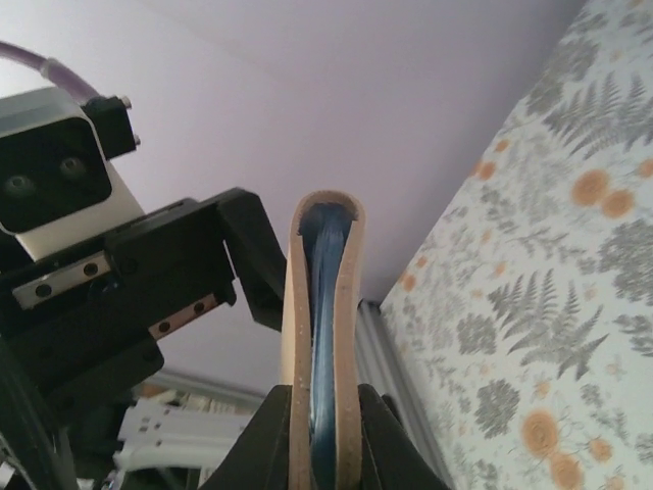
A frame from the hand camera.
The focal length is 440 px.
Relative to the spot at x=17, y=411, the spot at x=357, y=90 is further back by 19.2 inches.
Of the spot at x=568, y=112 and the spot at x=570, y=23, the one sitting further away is the spot at x=570, y=23.
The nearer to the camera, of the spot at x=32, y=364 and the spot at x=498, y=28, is the spot at x=32, y=364.
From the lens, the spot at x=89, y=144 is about 6.3 inches away.
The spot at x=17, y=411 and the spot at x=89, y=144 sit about 3.7 inches from each other.
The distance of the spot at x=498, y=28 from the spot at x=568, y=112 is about 6.7 inches.
